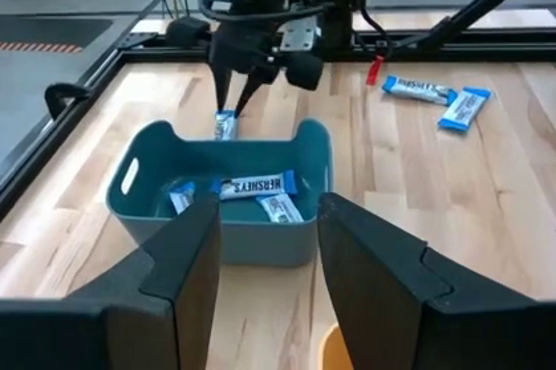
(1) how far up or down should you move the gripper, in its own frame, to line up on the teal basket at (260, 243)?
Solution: 157 millimetres down.
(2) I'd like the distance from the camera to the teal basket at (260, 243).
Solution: 367 millimetres.
